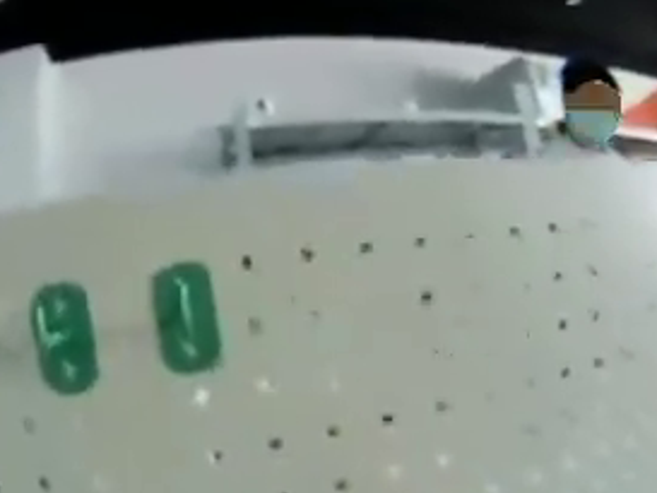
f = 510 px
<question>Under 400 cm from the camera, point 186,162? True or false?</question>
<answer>true</answer>
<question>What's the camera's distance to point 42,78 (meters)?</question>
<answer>About 2.260 m from the camera.</answer>
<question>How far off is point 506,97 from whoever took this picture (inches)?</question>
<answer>Close to 109.2 in.</answer>
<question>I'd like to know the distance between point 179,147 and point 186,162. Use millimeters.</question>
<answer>Straight line: 91 mm.</answer>
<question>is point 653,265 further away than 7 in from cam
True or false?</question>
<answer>true</answer>
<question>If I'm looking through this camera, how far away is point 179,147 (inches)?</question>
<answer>Close to 103.3 in.</answer>
